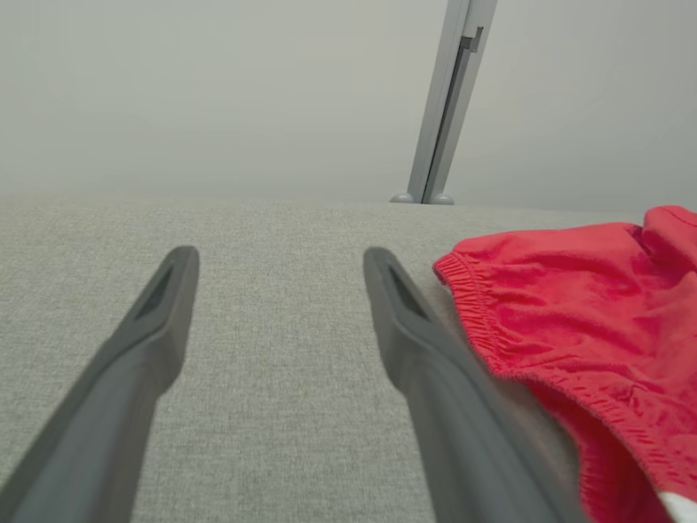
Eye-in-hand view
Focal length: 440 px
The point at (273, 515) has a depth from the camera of 17.4 centimetres.
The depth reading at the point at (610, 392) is 19.8 centimetres.
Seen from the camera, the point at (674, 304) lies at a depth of 26.8 centimetres.
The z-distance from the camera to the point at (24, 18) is 51.4 centimetres.
